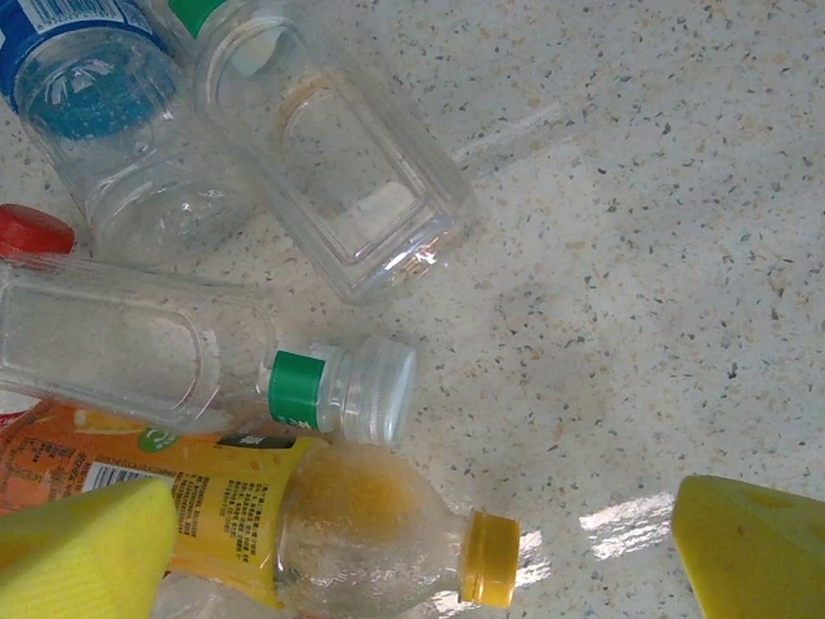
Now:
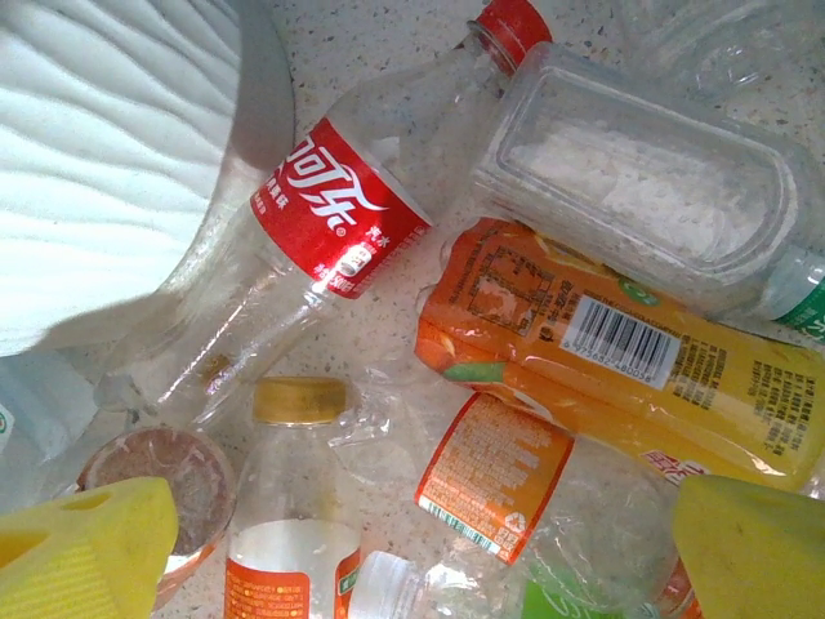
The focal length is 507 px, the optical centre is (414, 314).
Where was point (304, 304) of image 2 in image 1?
out of view
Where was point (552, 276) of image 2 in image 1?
[72, 451]
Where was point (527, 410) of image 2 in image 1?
hidden
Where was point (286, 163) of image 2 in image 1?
out of view
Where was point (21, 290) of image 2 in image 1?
out of view
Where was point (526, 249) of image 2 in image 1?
[51, 431]
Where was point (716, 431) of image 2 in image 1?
[206, 552]
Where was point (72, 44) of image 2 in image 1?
out of view
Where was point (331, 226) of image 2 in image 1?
out of view
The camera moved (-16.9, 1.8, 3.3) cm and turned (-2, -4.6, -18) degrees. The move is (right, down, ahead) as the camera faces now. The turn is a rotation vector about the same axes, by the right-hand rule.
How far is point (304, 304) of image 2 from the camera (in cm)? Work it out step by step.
In image 1: out of view, so can't triangulate
Depth by eye ≈ 20.3 cm
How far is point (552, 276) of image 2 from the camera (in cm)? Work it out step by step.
In image 1: (72, 451)
Lens distortion: small
Corrected for the turn = (72, 451) rotated by (2, 4.6, 18) degrees = (108, 326)
Disparity in x = 108 - 552 = -444 px
Pixels from centre = 108 - 414 = -306 px
Depth = (focal length · move right - pixels from centre · move ahead) / disparity = (507 · (-16.9) - (-306) · 3.3) / (-444) = (-8568.3 - (-1009.8)) / (-444) = -7558.5 / (-444) = 17.0 cm
